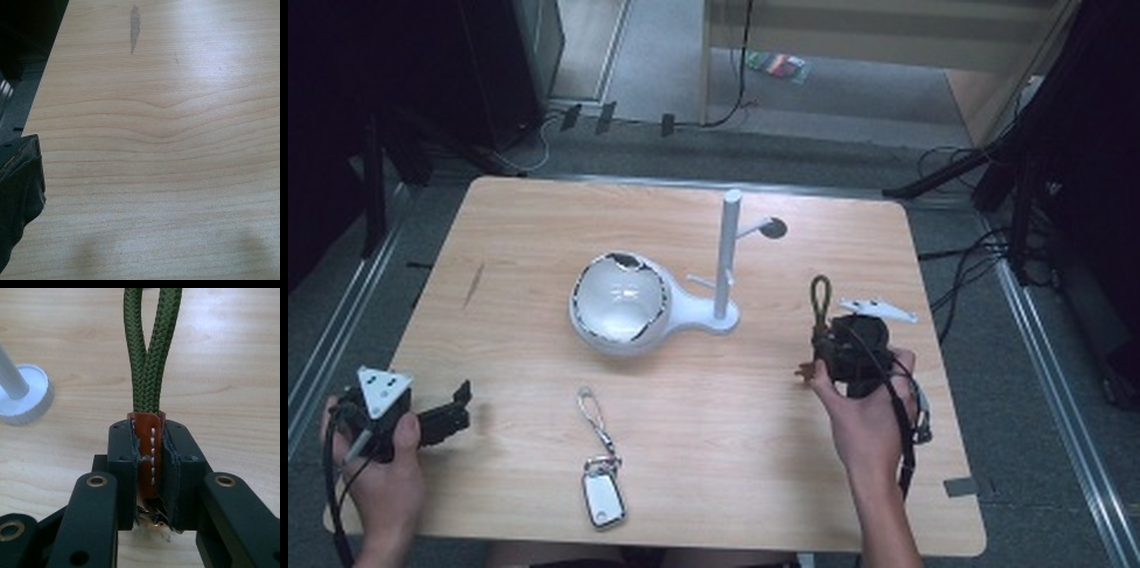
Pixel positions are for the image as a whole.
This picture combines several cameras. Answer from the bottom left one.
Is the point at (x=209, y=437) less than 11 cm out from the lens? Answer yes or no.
no
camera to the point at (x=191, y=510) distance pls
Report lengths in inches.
3.1 in
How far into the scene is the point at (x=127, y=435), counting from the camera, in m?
0.089 m
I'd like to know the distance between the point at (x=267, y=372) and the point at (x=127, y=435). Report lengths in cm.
19.8 cm
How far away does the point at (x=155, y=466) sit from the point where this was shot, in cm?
9.1 cm
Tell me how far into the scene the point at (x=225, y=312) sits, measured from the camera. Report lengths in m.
0.277 m
